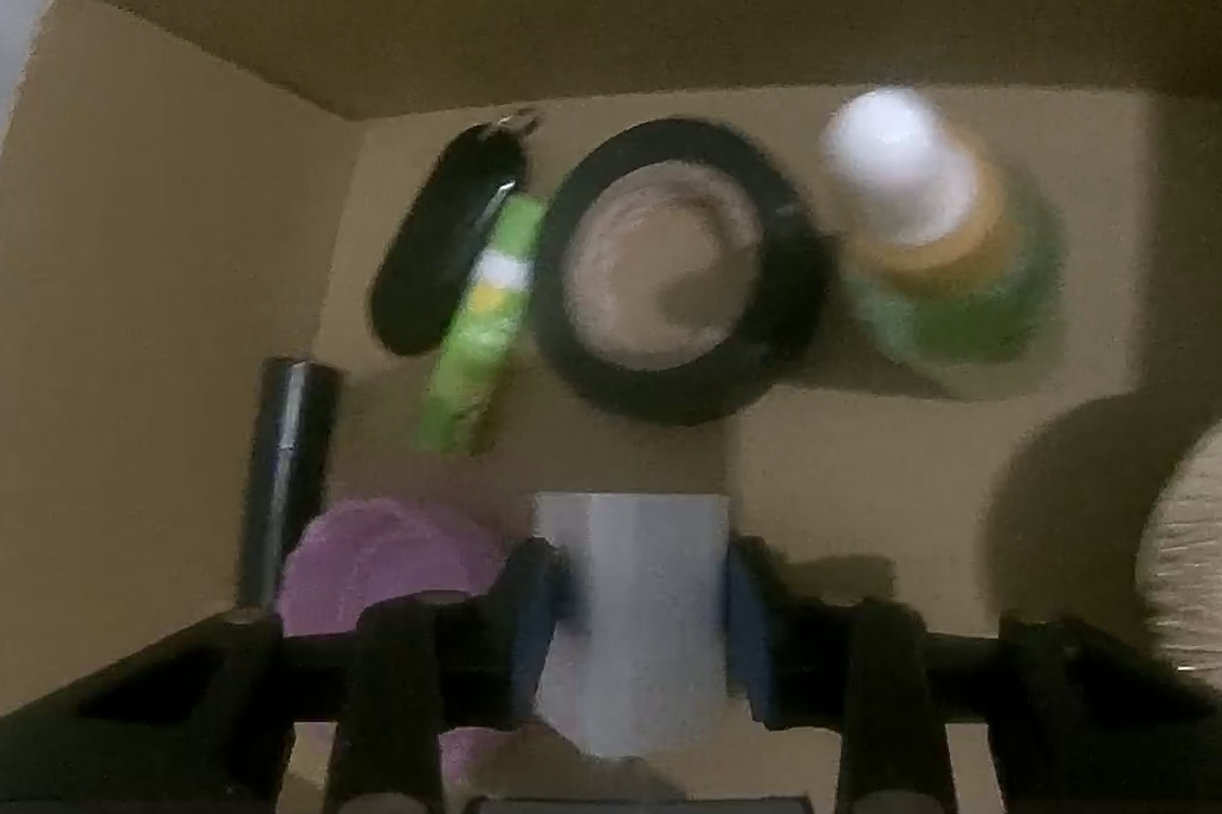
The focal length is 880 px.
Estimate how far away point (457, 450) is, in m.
0.225
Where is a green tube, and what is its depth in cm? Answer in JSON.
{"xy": [484, 336], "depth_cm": 22.0}
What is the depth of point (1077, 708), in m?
0.066
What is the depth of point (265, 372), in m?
0.249
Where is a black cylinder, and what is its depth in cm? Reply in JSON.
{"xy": [289, 466], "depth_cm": 24.2}
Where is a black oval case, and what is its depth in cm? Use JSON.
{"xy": [443, 241], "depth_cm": 22.8}
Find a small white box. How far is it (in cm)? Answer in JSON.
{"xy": [634, 614], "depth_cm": 12.5}
